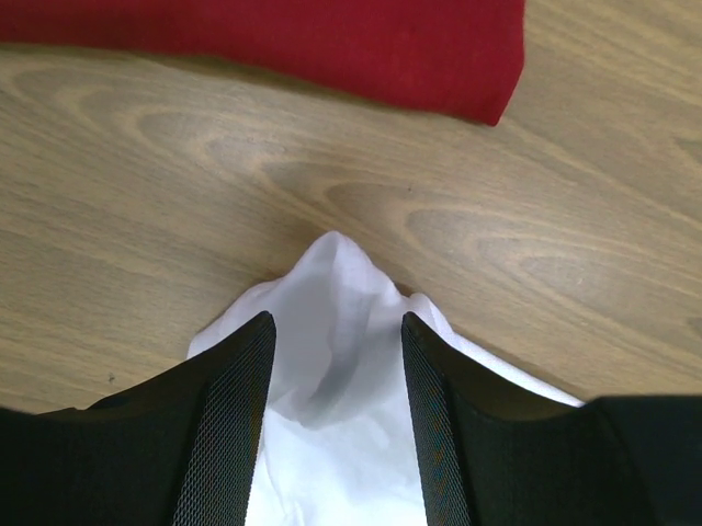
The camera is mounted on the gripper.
Q: Distance of the red t-shirt @ [329, 44] from the lens? (Unit: centimeters) Number only.
A: 14
Q: Measure the straight-line distance from pixel [290, 362] to the white t-shirt @ [329, 307]. (Unit: centimeters) Number only.
A: 3
Q: Let me know the depth of the white t-shirt @ [329, 307]. (Unit: centimeters) Number only.
A: 17
